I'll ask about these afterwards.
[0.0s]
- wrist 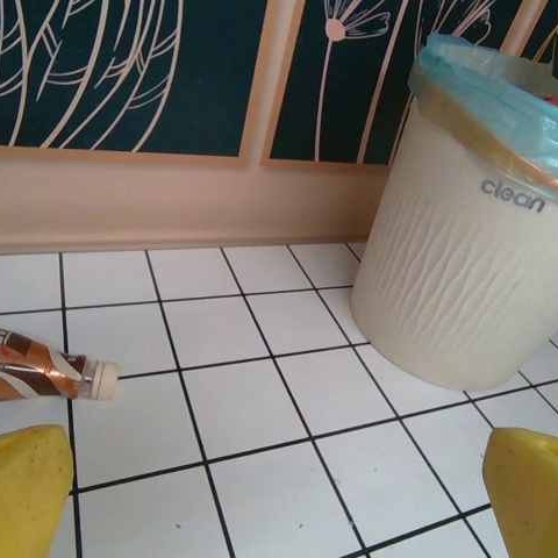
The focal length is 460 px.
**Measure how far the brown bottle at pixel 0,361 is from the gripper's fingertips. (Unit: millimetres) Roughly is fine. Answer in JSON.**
{"result_mm": 334}

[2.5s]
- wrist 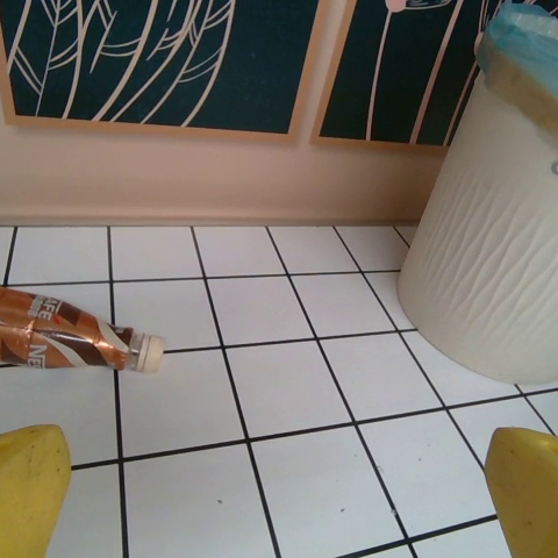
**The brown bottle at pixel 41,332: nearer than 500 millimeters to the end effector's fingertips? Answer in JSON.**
{"result": true}

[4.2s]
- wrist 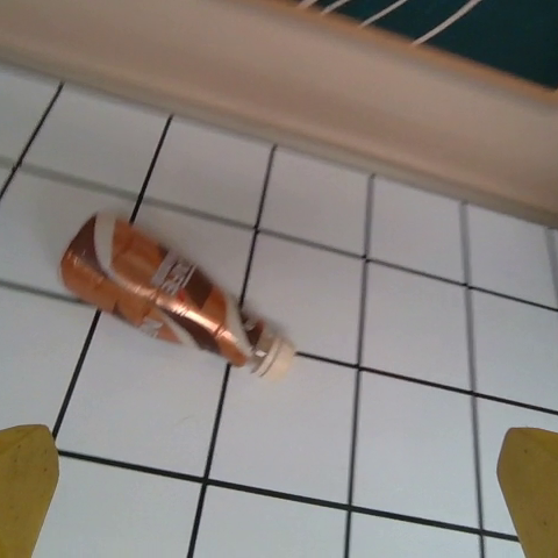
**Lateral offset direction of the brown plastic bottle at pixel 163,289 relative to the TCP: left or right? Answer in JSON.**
{"result": "left"}

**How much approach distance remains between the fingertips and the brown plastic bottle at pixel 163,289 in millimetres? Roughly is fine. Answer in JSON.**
{"result_mm": 188}

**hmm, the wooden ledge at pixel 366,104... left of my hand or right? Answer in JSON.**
{"result": "right"}

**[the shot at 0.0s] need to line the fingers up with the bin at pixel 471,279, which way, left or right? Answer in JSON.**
{"result": "right"}

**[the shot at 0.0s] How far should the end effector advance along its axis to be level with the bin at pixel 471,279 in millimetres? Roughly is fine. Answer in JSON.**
{"result_mm": 307}

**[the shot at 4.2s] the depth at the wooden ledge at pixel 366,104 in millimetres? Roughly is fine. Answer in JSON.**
{"result_mm": 432}

